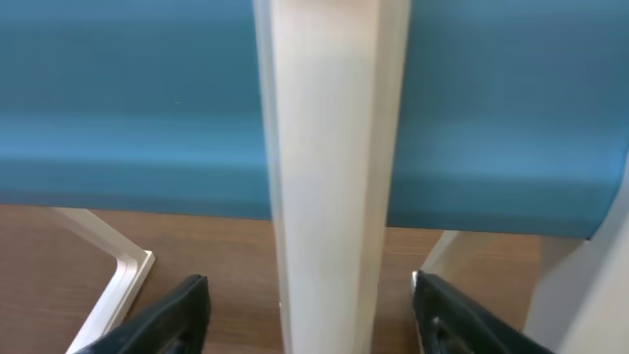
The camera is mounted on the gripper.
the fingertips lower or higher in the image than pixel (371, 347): Higher.
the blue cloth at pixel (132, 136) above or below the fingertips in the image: Above.
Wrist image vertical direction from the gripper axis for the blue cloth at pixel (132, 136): Up.
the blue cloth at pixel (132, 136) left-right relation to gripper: Left.
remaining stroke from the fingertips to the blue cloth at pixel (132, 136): 0.8 inches.
